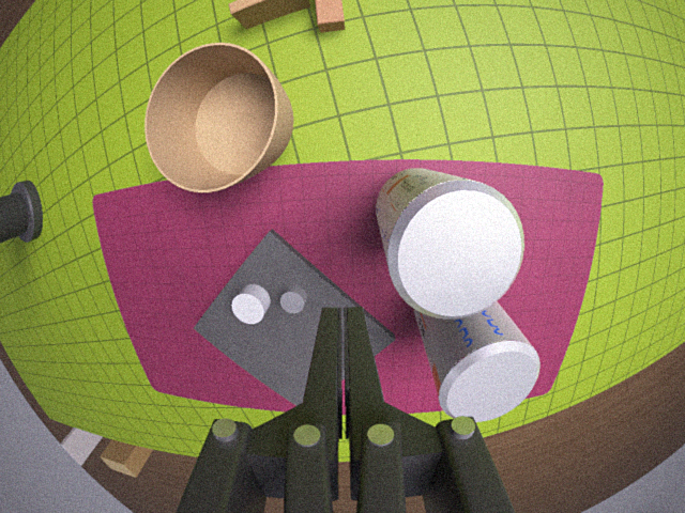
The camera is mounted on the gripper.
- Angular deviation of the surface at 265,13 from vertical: 0 degrees
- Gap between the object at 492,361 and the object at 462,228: 0.022m
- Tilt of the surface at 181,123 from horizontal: 84 degrees
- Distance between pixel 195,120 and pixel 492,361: 0.278m
